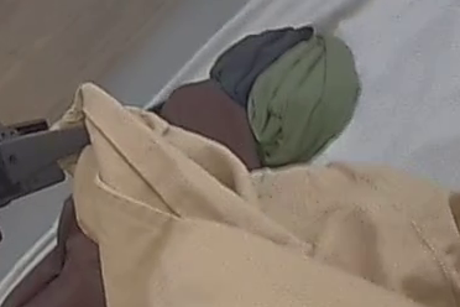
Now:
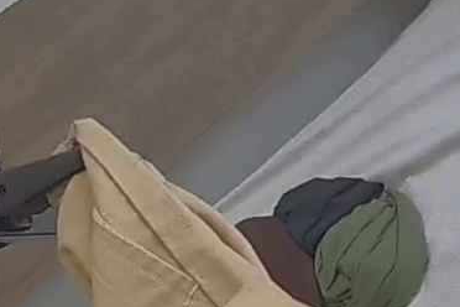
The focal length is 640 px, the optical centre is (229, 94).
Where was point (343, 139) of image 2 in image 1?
[277, 4]
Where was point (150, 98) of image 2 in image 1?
out of view
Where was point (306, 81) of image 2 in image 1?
out of view
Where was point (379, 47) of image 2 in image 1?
out of view
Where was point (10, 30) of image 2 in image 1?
out of view
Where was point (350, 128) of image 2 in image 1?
out of view
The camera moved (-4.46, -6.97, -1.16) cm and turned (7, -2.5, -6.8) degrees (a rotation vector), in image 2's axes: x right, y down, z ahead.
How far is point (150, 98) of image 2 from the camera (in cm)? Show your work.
In image 1: out of view, so can't triangulate
Depth: about 111.4 cm
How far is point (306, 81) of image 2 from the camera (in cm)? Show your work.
In image 1: out of view, so can't triangulate
Depth: about 124.3 cm
